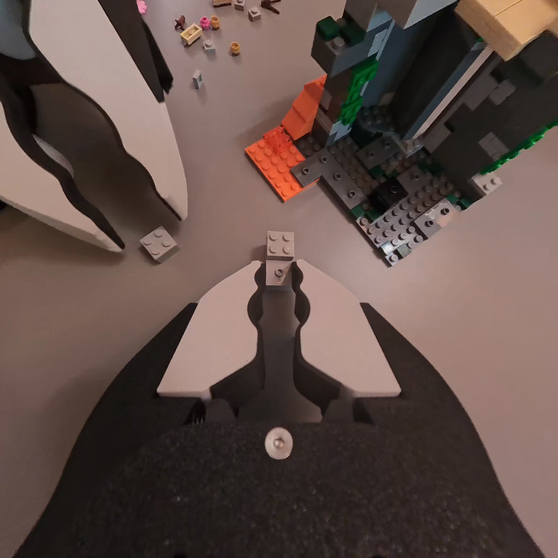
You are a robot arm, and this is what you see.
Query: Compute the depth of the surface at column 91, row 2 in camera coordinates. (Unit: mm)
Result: 80 mm
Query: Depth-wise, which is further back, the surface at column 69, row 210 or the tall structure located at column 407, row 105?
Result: The tall structure located at column 407, row 105
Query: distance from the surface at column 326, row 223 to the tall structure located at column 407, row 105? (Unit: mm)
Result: 95 mm
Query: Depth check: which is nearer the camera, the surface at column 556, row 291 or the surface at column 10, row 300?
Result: The surface at column 10, row 300
